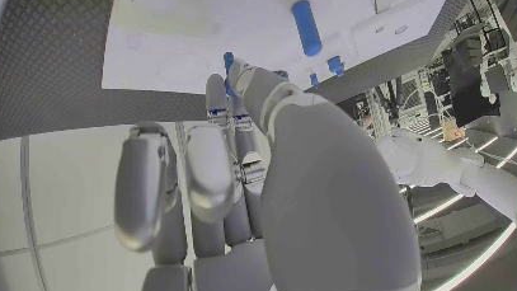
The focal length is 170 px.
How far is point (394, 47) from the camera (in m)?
0.279
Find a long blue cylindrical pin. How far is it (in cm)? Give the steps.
Position in the image: (302, 14)
Opposite edges: (298, 2), (314, 54)
Span in the image = √((314 - 298)² + (54 - 2)²) = 54 px
Physical span ≈ 4.4 cm
Distance = focal length · physical span / span in the image = 170 · 4.4 / 54 = 13.9 cm
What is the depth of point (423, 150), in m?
0.333
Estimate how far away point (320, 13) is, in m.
0.160
